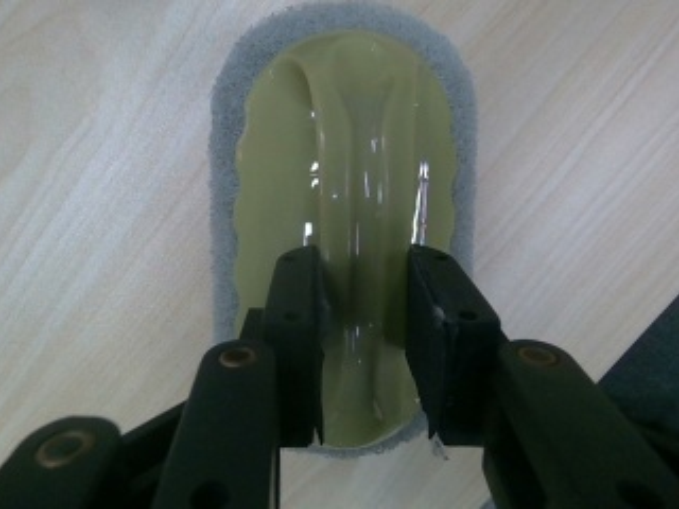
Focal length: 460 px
depth order pixel <402, 323> vs pixel <459, 365> - farther = pixel <402, 323>
depth order pixel <202, 314> vs pixel <423, 454> - farther = pixel <423, 454>
depth order pixel <399, 225> vs pixel <223, 319> - farther = pixel <223, 319>
camera depth of pixel <508, 138> = 18 centimetres
